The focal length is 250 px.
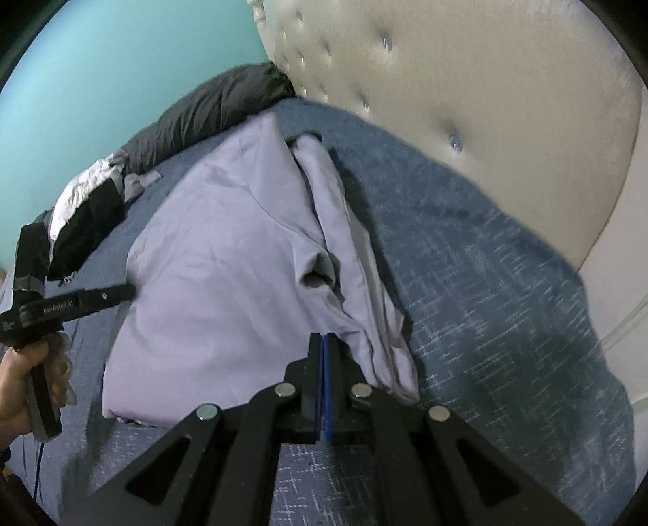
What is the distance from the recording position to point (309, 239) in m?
0.150

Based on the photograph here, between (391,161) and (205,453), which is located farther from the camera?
(391,161)

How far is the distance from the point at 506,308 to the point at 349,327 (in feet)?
0.299

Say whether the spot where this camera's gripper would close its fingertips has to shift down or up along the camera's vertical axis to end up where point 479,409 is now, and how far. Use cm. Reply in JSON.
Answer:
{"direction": "down", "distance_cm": 2.7}

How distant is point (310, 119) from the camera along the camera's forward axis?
0.417 meters

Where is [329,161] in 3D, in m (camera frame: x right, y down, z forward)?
(0.004, -0.103, 0.204)

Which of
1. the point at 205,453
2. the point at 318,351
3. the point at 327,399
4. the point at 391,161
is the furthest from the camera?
the point at 391,161

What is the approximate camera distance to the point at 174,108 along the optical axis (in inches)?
23.74

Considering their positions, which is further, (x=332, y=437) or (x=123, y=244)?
(x=123, y=244)

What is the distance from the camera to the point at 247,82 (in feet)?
1.869

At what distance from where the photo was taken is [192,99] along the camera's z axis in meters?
0.587

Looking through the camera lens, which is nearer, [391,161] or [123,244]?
[391,161]

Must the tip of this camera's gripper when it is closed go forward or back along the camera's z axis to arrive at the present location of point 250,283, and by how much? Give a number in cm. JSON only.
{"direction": "forward", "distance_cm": 2.7}

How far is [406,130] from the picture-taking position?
243mm

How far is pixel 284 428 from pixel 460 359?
0.093 m

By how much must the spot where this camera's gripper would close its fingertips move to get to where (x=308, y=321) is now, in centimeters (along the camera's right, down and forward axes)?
(-1.0, -1.3, 0.5)

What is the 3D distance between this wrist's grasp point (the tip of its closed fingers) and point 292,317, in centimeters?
2.6

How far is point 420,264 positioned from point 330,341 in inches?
3.29

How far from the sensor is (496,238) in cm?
14.0

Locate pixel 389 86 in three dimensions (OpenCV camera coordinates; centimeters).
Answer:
(7.4, -22.1, 21.9)

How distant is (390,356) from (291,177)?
0.498ft

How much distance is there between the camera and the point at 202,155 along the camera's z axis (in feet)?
1.931

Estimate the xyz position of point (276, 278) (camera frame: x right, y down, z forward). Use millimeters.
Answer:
(-30, 1, 152)

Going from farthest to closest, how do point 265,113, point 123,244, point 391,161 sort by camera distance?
point 265,113 → point 123,244 → point 391,161

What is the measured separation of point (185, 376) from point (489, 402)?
176mm

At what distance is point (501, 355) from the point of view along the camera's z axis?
0.331 feet

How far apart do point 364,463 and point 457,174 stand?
228 mm
